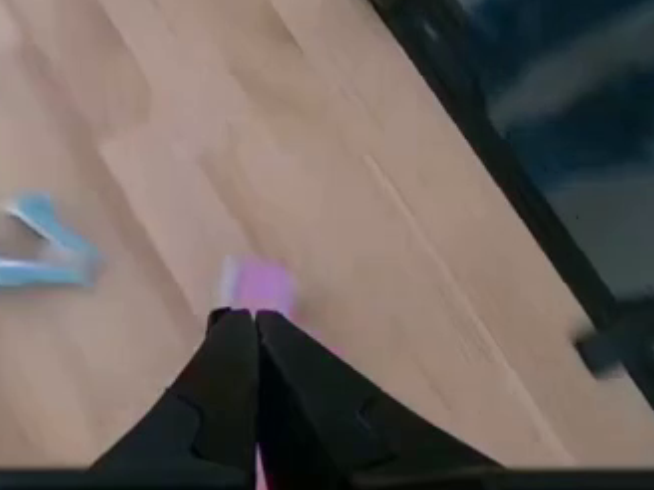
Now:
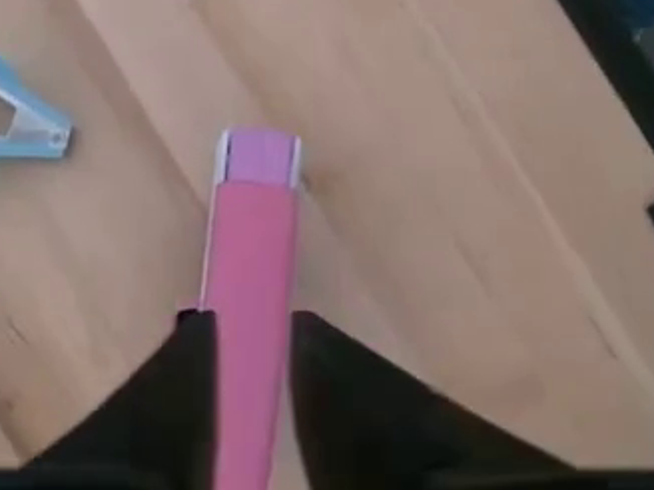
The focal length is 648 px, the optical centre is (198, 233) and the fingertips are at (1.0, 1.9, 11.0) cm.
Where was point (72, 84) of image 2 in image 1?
[93, 222]
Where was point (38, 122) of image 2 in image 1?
[67, 252]
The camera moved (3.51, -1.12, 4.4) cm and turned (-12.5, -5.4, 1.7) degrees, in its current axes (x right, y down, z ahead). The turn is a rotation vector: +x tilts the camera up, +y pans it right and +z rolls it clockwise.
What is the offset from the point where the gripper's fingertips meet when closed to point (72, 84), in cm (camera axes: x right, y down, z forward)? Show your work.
Match in image 1: (93, 222)
Lens distortion: small
With the camera's turn undone = (93, 222) rotated by (12.5, 5.4, -1.7) degrees = (151, 81)
Shift in x = 151 - 72 = 79 px
Pixels from centre = 151 - 198 = -47 px
Depth = (focal length · move right - pixels from centre · move ahead) / shift = (648 · 3.51 - (-47) · 4.4) / 79 = (2274.48 - (-206.8)) / 79 = 2481.28 / 79 = 31.4 cm
Right of the camera = (x - centre x) · depth / focal length = (72 - 198) · 31.4 / 648 = -6.1 cm
Down from the camera = (y - centre y) · depth / focal length = (84 - 233) · 31.4 / 648 = -7.2 cm
Offset = (right, down, depth) - fingertips = (-6.1, -7.2, 31.4) - (1.0, 1.9, 11.0) = (-7.1, -9.1, 20.4) cm
Between the fingers? no
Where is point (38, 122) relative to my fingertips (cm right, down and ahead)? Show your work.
Match in image 1: (67, 252)
Lens distortion: small
With the camera's turn undone = (67, 252) rotated by (12.5, 5.4, -1.7) degrees = (127, 113)
Shift in x = 127 - 38 = 89 px
Pixels from centre = 127 - 198 = -71 px
Depth = (focal length · move right - pixels from centre · move ahead) / shift = (648 · 3.51 - (-71) · 4.4) / 89 = (2274.48 - (-312.4)) / 89 = 2586.88 / 89 = 29.1 cm
Right of the camera = (x - centre x) · depth / focal length = (38 - 198) · 29.1 / 648 = -7.2 cm
Down from the camera = (y - centre y) · depth / focal length = (122 - 233) · 29.1 / 648 = -5.0 cm
Offset = (right, down, depth) - fingertips = (-7.2, -5.0, 29.1) - (1.0, 1.9, 11.0) = (-8.2, -6.9, 18.1) cm
Between the fingers? no
